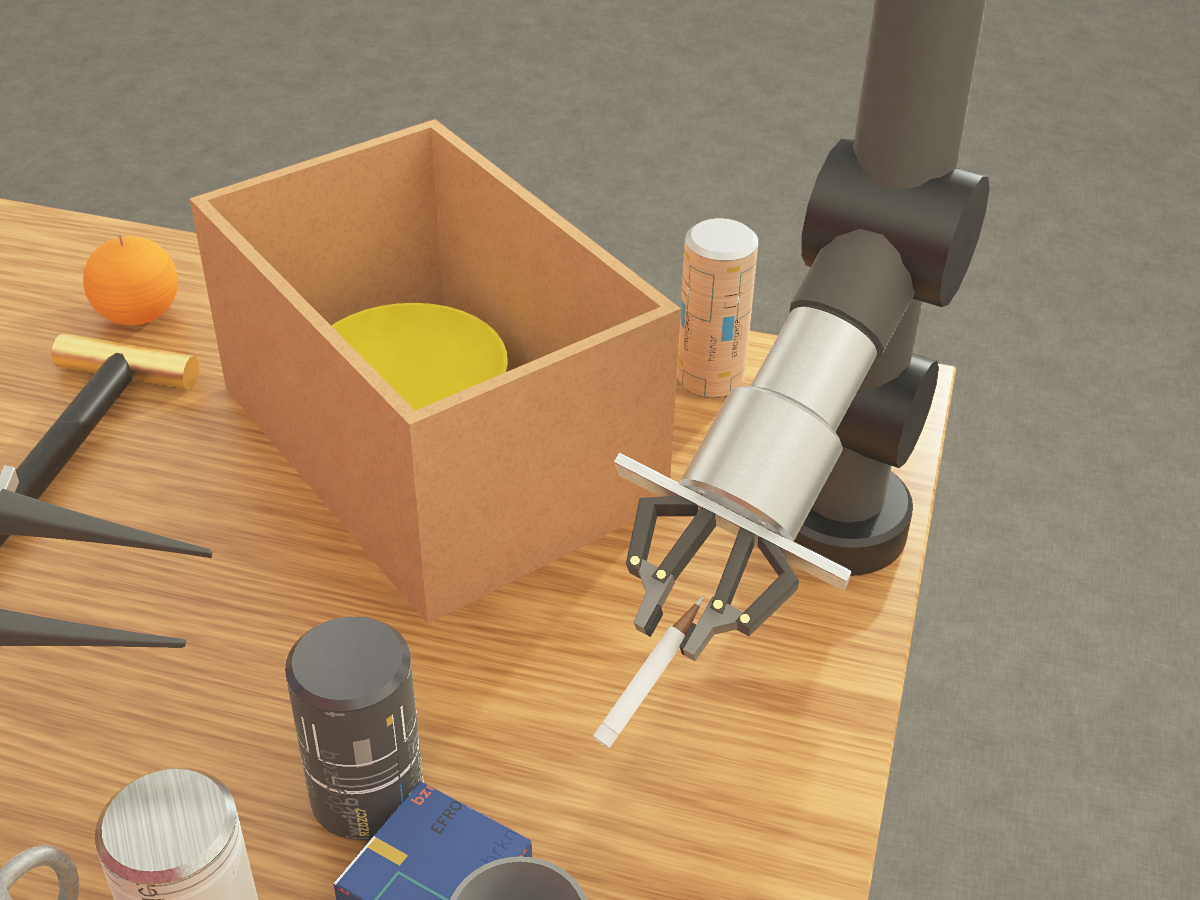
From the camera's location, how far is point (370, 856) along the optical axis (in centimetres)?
80.6

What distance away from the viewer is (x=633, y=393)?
0.970 metres

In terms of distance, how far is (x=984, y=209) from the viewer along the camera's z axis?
0.810 m

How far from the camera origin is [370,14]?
3804 millimetres

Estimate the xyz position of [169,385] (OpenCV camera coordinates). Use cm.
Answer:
(-33.0, -4.9, 114.3)

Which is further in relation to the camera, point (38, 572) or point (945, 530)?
point (945, 530)

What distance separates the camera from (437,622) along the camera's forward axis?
3.196 feet

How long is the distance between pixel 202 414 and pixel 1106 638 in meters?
1.561

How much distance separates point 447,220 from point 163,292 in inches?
9.30

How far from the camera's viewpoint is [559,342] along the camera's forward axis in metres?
1.086

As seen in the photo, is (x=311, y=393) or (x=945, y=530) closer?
(x=311, y=393)

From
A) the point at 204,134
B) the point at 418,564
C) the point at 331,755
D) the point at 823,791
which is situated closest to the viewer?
the point at 331,755

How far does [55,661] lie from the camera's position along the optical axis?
0.944 metres

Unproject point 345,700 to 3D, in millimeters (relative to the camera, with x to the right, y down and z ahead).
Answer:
(-131, 129, 769)

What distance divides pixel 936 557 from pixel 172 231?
4.683 feet

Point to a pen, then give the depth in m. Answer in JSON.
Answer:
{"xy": [645, 679], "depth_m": 0.741}

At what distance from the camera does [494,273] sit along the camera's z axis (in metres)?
1.130

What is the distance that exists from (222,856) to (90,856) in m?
0.172
